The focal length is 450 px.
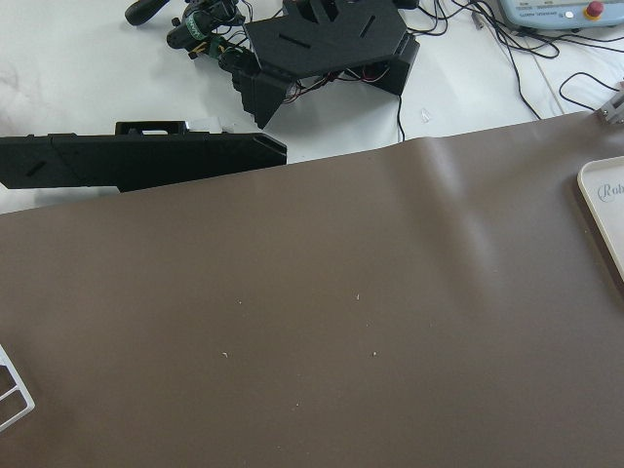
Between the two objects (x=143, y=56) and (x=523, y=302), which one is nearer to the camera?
(x=523, y=302)

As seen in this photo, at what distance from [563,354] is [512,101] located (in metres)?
0.490

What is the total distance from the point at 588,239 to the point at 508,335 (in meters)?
0.195

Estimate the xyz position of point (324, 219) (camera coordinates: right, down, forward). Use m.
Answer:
(0.015, -0.022, 0.605)

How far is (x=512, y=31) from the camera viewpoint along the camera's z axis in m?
0.914

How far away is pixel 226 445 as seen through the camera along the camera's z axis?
49.7 cm

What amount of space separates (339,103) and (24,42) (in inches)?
21.98

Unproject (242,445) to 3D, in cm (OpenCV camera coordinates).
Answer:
(-7.7, 22.9, 49.8)

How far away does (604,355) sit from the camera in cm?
57.7

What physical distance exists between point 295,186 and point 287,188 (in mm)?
12

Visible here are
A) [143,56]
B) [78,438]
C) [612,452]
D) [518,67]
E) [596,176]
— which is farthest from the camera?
[518,67]

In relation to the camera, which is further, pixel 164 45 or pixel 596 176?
pixel 164 45

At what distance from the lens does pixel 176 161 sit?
2.007 feet

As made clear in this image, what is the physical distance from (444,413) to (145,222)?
0.433m

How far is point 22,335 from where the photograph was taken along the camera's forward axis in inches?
20.29

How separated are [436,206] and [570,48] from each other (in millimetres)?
566

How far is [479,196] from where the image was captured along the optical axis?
64.1 centimetres

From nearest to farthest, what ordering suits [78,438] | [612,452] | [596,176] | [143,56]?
1. [78,438]
2. [612,452]
3. [596,176]
4. [143,56]

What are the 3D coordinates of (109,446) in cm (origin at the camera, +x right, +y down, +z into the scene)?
(-21.8, 22.5, 48.5)

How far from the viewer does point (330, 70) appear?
67.1cm

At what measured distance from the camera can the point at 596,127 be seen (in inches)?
27.84

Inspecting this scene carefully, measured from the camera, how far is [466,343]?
0.565 m

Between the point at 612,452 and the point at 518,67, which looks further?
the point at 518,67
